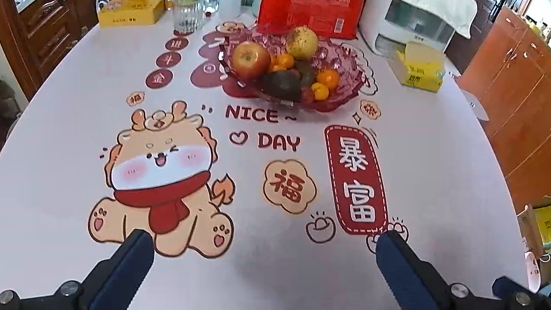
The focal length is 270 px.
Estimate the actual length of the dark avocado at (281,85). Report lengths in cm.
6.8
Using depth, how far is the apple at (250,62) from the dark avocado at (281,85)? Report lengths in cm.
7.1
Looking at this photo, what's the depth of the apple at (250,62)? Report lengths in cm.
43.2
